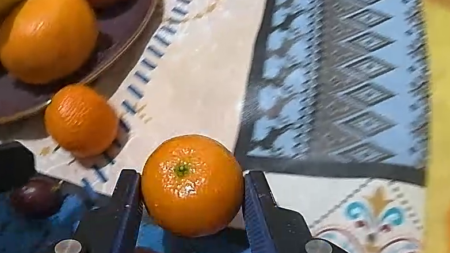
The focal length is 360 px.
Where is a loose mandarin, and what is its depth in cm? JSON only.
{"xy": [82, 121], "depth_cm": 16.3}
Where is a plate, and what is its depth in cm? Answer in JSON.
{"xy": [15, 92], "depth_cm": 22.1}
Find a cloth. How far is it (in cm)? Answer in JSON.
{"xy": [315, 3], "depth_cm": 17.9}
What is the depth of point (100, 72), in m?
0.196
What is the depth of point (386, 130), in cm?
13.4
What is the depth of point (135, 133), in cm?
18.2
